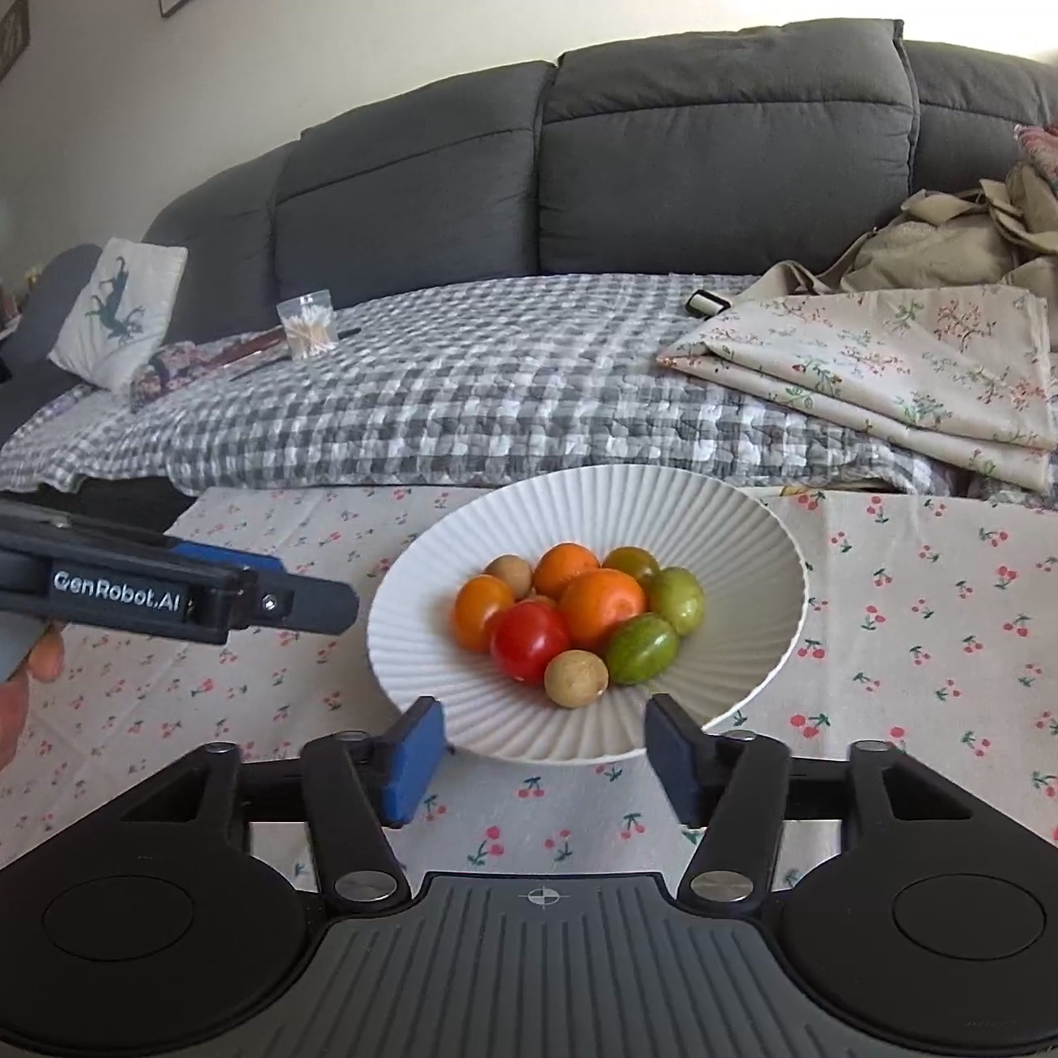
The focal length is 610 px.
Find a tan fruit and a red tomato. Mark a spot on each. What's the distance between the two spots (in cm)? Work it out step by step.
Tan fruit: at (575, 680), depth ≈ 24.9 cm
Red tomato: at (531, 641), depth ≈ 26.4 cm
Difference across the image ≈ 2.4 cm
Depth difference = 26.4 − 24.9 = 1.5 cm
Total distance = √(difference across the image² + depth difference²) = √(2.4² + 1.5²) = 2.8 cm
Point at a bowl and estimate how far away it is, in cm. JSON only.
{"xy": [749, 522], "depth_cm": 30.7}
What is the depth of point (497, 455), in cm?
45.0
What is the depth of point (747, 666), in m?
0.235
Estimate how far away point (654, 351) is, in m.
0.483
